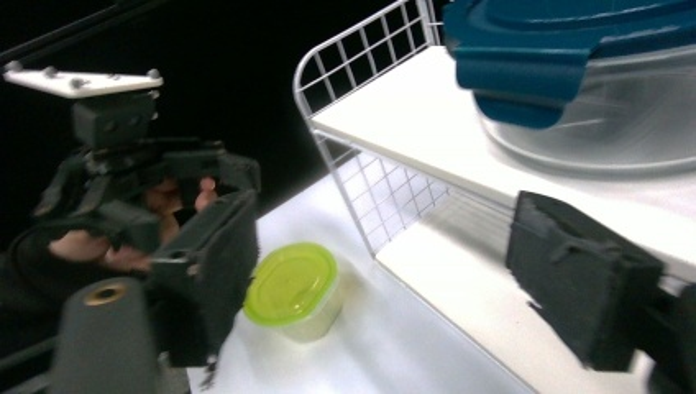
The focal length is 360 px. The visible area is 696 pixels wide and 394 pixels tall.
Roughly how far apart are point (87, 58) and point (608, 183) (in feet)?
3.602

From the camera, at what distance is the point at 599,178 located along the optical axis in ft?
0.497

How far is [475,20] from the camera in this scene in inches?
6.45

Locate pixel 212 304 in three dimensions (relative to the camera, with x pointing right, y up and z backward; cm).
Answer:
(-2.6, -2.1, -6.9)

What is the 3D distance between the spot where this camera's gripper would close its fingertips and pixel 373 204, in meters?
0.406

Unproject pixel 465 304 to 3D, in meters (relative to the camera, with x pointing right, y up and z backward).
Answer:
(0.110, -0.101, -0.333)

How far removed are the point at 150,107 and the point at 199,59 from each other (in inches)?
30.44

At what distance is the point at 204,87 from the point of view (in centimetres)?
97.8

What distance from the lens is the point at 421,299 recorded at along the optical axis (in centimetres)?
36.6

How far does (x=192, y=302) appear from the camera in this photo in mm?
65

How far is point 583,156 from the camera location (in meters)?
0.151

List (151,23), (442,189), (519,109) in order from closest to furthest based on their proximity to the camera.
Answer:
(519,109) < (442,189) < (151,23)

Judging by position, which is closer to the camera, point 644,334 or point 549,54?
point 644,334

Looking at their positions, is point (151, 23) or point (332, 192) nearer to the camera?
point (332, 192)

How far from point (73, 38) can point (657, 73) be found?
43.67 inches

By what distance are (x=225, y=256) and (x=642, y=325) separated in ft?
0.262

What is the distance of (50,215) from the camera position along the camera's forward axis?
0.227 meters

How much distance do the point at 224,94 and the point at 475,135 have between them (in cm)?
93.5

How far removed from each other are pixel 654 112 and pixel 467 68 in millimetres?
67

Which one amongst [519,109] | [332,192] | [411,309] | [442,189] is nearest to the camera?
[519,109]

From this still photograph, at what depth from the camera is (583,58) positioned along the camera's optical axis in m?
0.108

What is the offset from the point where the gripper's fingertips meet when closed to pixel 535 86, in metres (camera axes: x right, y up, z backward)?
(0.057, 0.045, -0.011)

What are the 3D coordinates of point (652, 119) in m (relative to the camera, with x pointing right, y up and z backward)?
(0.110, 0.028, -0.128)

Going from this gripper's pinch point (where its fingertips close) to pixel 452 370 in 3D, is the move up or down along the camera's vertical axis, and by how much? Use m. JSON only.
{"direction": "down", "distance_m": 0.142}

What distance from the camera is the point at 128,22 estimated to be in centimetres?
87.9

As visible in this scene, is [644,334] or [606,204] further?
[606,204]

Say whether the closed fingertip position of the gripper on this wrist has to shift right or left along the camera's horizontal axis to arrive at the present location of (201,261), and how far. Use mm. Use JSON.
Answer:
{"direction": "left", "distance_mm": 36}
